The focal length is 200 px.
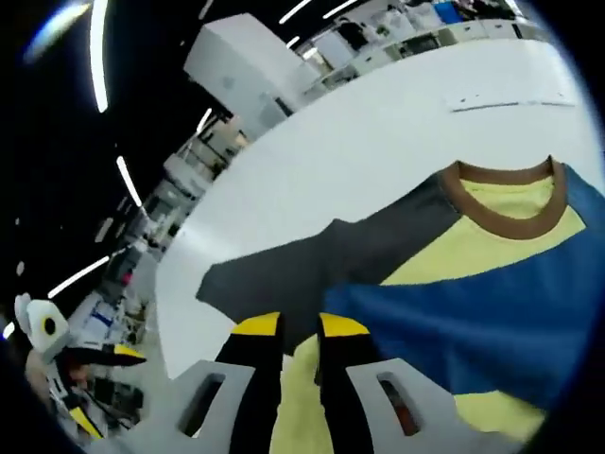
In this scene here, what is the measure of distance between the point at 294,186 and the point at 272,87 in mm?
2460

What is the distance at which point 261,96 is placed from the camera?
228.1 cm

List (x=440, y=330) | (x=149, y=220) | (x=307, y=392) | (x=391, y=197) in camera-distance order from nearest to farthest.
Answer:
(x=440, y=330) < (x=307, y=392) < (x=391, y=197) < (x=149, y=220)

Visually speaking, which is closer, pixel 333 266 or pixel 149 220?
pixel 333 266

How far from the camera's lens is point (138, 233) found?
15.399ft

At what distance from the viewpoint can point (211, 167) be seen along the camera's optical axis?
5.599m

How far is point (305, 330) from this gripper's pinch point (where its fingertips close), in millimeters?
55

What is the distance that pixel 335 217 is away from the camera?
242mm

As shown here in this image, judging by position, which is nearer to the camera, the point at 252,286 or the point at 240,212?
the point at 252,286

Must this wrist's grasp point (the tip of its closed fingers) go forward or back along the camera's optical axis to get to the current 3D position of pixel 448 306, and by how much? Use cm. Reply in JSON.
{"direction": "back", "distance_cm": 3.1}

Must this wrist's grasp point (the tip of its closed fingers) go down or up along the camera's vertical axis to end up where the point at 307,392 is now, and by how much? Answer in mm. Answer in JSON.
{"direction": "down", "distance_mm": 72}

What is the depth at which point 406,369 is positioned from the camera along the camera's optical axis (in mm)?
48

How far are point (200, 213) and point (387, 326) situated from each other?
1.105 m

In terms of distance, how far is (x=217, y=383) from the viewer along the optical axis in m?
0.051

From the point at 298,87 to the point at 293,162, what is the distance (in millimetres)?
2463

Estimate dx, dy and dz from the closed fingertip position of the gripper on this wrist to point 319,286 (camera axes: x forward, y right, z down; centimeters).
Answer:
(6.2, 0.9, 0.2)

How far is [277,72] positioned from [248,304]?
2860 millimetres

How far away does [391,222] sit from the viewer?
0.174 meters

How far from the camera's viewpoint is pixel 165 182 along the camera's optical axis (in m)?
4.891

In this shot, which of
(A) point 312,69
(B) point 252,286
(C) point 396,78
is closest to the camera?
(B) point 252,286

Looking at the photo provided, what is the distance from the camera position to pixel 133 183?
427.8cm

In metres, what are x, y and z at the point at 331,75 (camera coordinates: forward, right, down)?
(1.759, 0.363, -1.709)

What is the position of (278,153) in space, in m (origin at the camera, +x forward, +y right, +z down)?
(0.628, -0.068, -0.243)

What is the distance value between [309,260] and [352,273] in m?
0.063

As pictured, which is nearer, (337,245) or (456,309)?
(456,309)

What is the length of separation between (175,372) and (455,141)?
575 mm

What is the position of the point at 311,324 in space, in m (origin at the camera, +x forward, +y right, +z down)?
(0.167, 0.011, 0.088)
